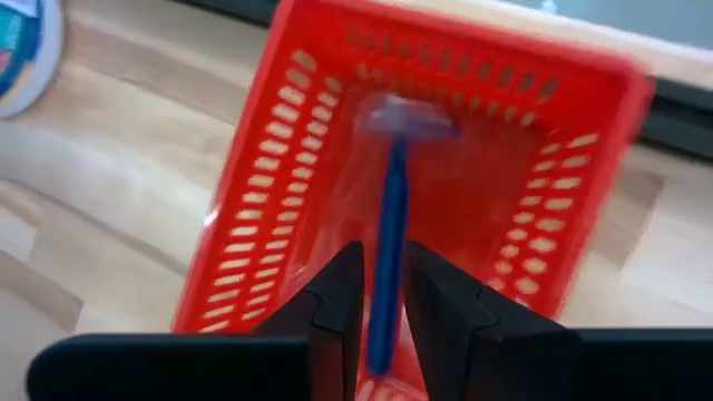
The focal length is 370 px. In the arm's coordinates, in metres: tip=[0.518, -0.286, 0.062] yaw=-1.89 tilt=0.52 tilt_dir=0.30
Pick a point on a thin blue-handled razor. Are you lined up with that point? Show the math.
Thin blue-handled razor: at (389, 241)
Going straight down, the gripper lands at: (419, 247)
Offset right in the image ≈ -0.009 m
Offset up in the image ≈ 0.003 m
Image right, in the arm's axes = (cos(yaw), sin(yaw)) = (cos(-1.89), sin(-1.89)) = (-0.314, -0.949)
Image up, in the arm's axes = (-sin(yaw), cos(yaw)) = (0.949, -0.314)
Move = offset right · image right + offset up · image up = -0.009 · (-0.314, -0.949) + 0.003 · (0.949, -0.314) = (0.006, 0.008) m
Target = tip + move = (0.518, -0.286) + (0.006, 0.008) = (0.524, -0.278) m
Length of the move = √(0.006² + 0.008²) = 0.010 m
Lined up (within 0.02 m)? 0.010 < 0.02, so yes
